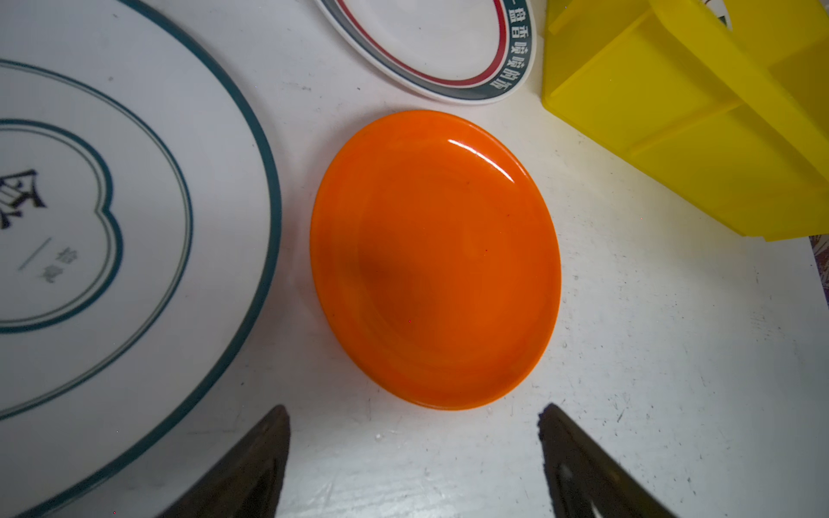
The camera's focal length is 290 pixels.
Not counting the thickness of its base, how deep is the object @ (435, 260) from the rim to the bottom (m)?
0.01 m

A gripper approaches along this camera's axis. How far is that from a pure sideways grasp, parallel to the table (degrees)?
63 degrees

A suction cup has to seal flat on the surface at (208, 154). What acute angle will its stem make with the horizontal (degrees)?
68 degrees

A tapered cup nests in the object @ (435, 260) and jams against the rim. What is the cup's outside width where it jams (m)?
0.14 m

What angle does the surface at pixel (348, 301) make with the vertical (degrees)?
67 degrees

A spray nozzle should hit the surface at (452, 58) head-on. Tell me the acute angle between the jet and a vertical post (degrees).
1 degree

